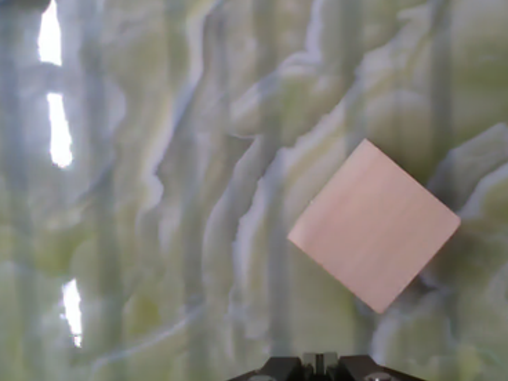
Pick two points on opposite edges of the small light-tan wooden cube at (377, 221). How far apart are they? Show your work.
Actual size ≈ 5.0 cm
Endpoints: (332, 275), (414, 179)
Size in pixels = √((414 − 332)² + (275 − 179)²) = 126 px
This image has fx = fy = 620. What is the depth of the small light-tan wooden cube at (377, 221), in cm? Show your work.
Distance = focal length × actual size / size in pixels = 620 × 5.0 / 126 = 24.6 cm
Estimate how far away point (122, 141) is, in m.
0.290
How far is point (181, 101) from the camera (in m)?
0.287
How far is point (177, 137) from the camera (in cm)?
28.9
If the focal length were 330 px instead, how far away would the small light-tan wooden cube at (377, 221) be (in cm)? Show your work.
Distance = focal length × actual size / size in pixels = 330 × 5.0 / 126 = 13.1 cm
